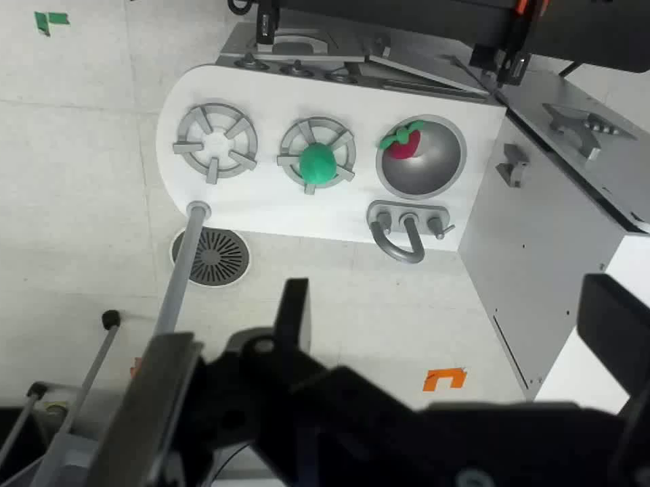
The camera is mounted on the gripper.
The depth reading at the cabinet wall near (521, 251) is 722 mm.
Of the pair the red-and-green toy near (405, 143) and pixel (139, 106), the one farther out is pixel (139, 106).
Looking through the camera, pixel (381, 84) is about 844 mm away.
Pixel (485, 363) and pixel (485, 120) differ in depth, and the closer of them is pixel (485, 120).
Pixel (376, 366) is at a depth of 1726 mm.
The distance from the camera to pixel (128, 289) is 1631 mm.
